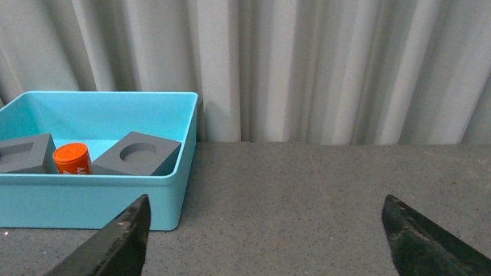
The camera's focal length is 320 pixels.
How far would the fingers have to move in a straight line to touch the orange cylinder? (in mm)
about 405 mm
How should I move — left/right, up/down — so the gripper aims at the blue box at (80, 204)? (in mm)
left by 200 mm; down by 210 mm
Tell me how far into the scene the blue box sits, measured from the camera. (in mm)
about 398 mm
